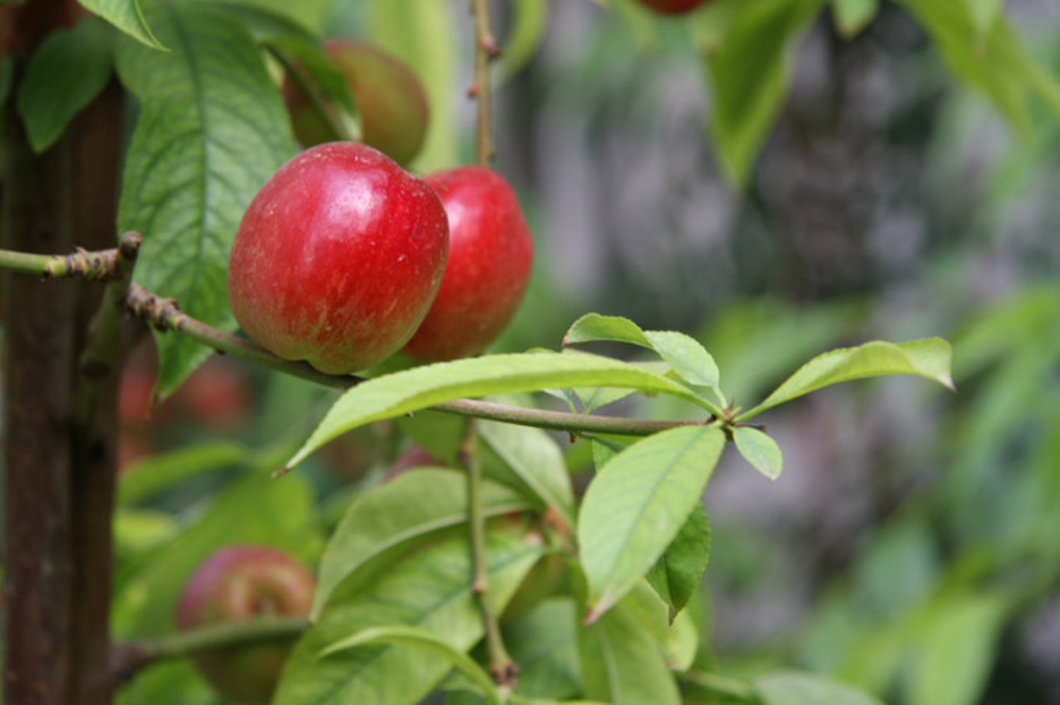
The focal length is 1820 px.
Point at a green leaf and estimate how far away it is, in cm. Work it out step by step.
Pixel: (479, 384)
Opposite edges: (287, 464), (686, 387)
Span in pixels = √((686 − 287)² + (464 − 387)²) = 406 px
Real span ≈ 11.0 cm
Depth = focal length × real span / span in pixels = 1820 × 11.0 / 406 = 49.3 cm
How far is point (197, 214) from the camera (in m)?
0.65
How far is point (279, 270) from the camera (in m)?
0.57
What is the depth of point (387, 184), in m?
0.58
